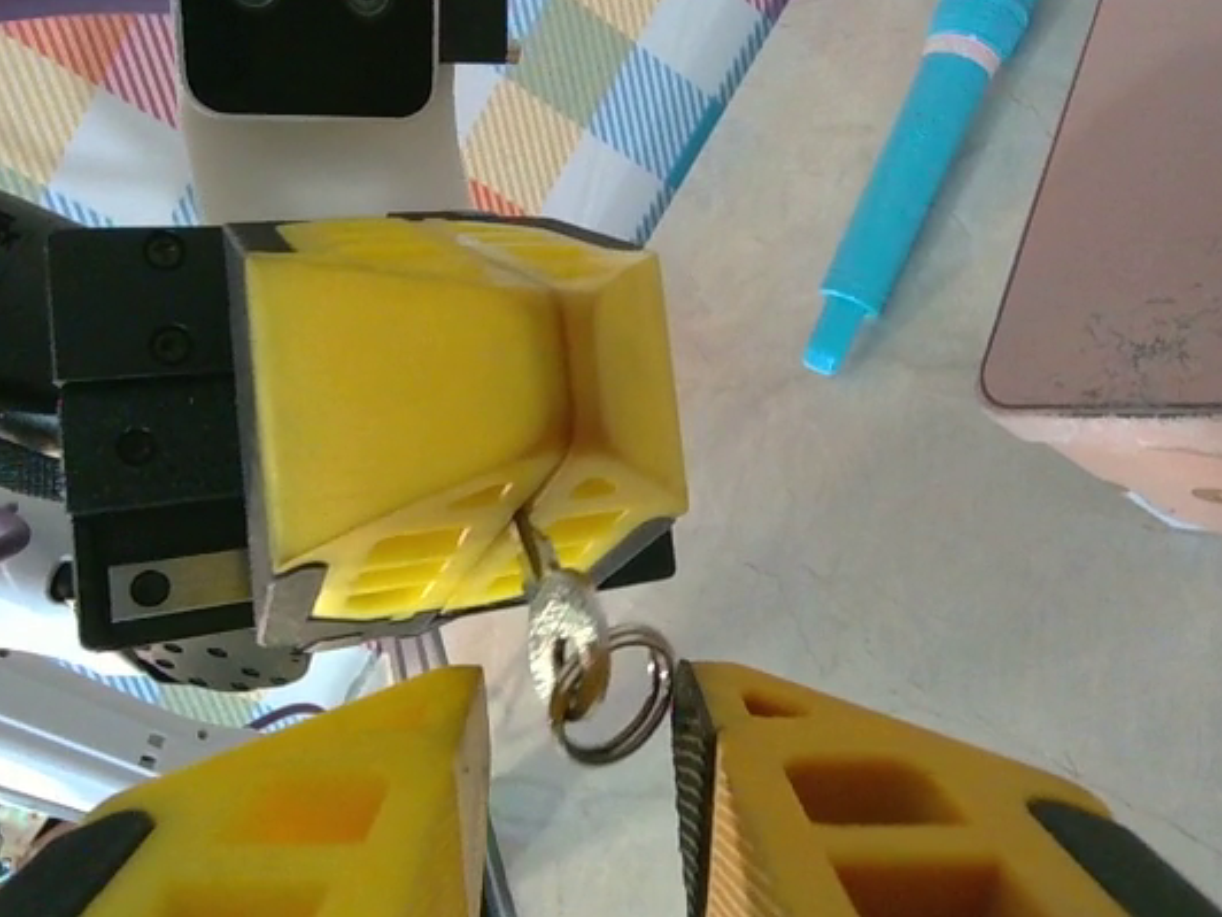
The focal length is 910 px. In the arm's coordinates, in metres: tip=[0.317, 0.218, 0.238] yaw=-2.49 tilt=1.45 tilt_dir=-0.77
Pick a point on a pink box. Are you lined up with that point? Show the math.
Pink box: pixel (1154, 336)
Going straight down, the gripper lands at: (582, 713)
Gap right in the image ≈ 0.051 m
Gap up in the image ≈ 0.127 m
Image right, in the arm's axes = (cos(yaw), sin(yaw)) = (cos(-2.49), sin(-2.49)) = (-0.795, -0.606)
Image up, in the arm's axes = (-sin(yaw), cos(yaw)) = (0.606, -0.795)
Move = gap right × image right + gap up × image up = 0.051 × (-0.795, -0.606) + 0.127 × (0.606, -0.795) = (0.036, -0.132) m
Goal = tip + move = (0.317, 0.218) + (0.036, -0.132) = (0.353, 0.086) m
Distance to move = √(0.036² + (-0.132)²) = 0.137 m
Lined up (within 0.02 m)? 0.137 ≥ 0.02, so no
